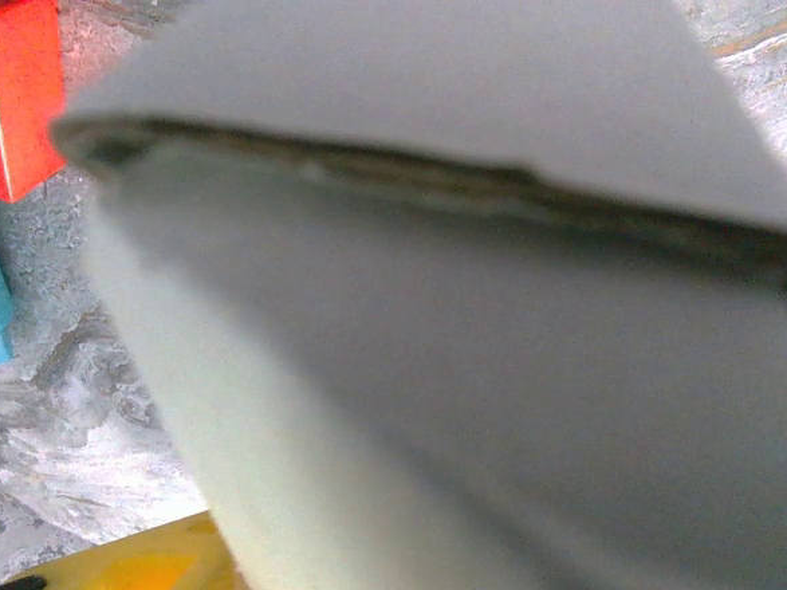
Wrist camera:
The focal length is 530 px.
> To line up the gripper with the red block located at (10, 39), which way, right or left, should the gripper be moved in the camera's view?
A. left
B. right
A
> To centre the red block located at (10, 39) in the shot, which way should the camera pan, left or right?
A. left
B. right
A
